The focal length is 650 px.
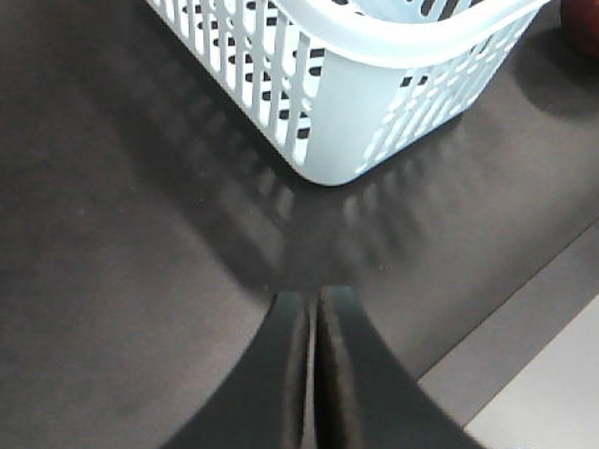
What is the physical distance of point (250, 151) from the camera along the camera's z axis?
0.395m

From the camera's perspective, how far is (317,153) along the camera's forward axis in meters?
0.356

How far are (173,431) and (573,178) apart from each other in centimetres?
28.9

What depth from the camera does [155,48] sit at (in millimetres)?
424

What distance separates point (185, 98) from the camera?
1.337 ft

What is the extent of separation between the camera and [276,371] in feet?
0.289

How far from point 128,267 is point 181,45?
0.165 meters

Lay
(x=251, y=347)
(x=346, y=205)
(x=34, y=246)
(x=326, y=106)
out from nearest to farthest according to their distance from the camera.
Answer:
(x=251, y=347) < (x=326, y=106) < (x=34, y=246) < (x=346, y=205)

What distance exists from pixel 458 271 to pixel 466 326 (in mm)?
33

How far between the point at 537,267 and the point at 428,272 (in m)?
0.067

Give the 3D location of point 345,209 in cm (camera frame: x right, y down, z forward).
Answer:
(2.7, -0.9, 38.5)

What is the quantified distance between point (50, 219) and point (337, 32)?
191mm

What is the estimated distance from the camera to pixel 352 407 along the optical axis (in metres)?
0.080

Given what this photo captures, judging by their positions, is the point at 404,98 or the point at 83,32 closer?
the point at 404,98

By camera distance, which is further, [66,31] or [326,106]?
[66,31]

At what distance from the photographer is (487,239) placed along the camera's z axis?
1.277 feet

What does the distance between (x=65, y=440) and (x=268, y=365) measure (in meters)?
0.244

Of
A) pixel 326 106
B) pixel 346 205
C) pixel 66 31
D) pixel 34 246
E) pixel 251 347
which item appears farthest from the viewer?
pixel 66 31

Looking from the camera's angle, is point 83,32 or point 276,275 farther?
point 83,32

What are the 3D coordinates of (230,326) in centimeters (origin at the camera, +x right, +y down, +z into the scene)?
(-3.5, 5.2, 33.8)

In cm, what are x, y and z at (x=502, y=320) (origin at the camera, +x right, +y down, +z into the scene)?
(11.0, 5.2, 35.7)

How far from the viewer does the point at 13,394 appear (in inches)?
12.03

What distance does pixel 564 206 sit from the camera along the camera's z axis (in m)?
0.409
